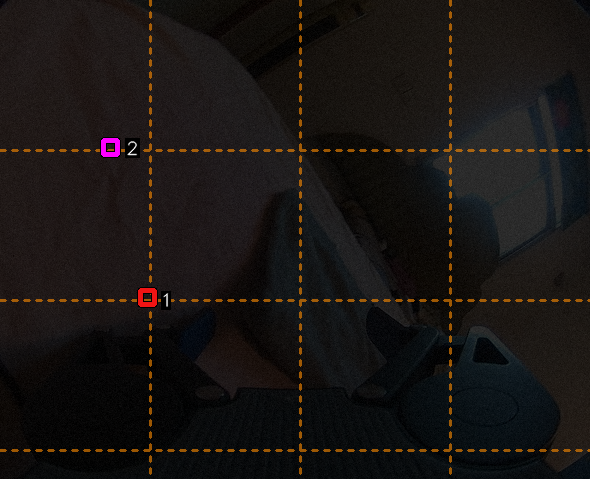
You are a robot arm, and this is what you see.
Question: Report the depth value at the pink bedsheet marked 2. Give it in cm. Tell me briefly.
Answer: 12.4 cm or so.

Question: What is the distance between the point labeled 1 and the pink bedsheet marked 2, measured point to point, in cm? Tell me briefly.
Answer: roughly 8.7 cm

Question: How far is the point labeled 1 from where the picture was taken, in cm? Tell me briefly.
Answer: Roughly 11.3 cm from the viewpoint.

